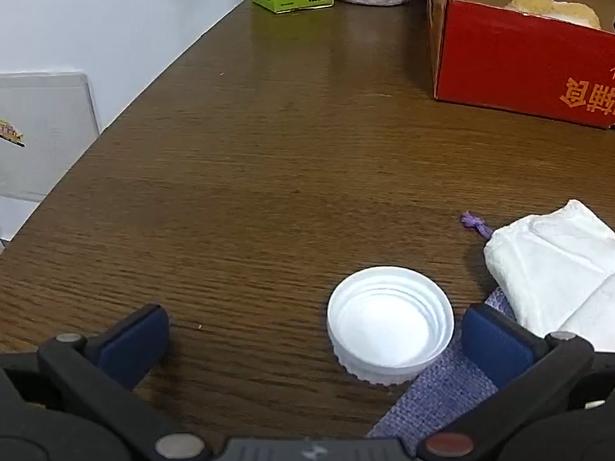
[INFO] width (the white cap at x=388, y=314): 4.2 cm
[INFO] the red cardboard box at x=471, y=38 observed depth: 26.3 cm
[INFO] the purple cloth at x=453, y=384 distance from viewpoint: 13.4 cm
